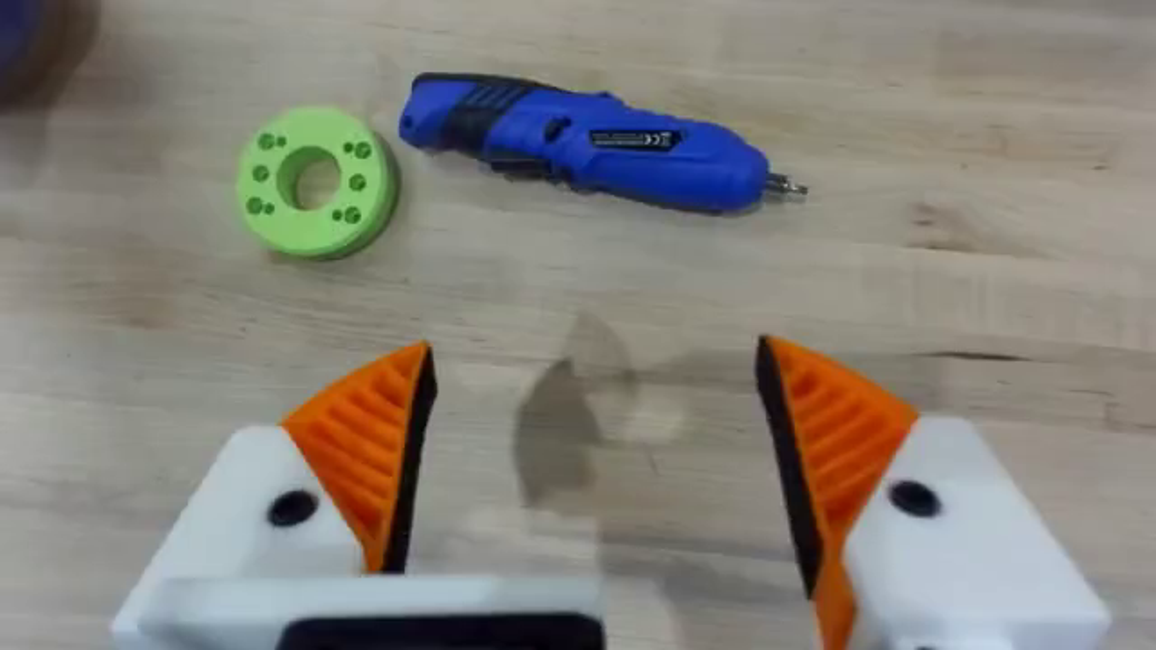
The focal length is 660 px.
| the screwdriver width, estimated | 0.050 m |
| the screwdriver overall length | 0.217 m |
